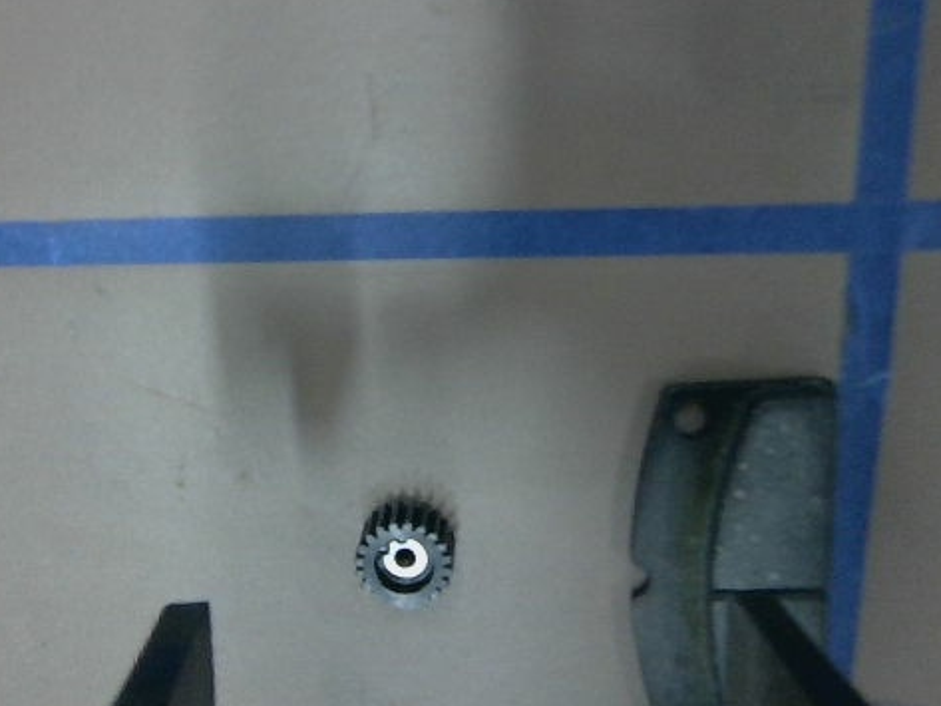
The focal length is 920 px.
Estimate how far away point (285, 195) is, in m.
0.20
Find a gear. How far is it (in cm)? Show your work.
Pixel: (408, 535)
Edge pixels: (405, 498), (405, 607)
Span in pixels = 607 - 498 = 109 px
Actual span ≈ 2.5 cm
Distance from the camera = focal length · actual span / span in pixels = 920 · 2.5 / 109 = 21.1 cm
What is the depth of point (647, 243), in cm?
19.9
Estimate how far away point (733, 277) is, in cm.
20.0
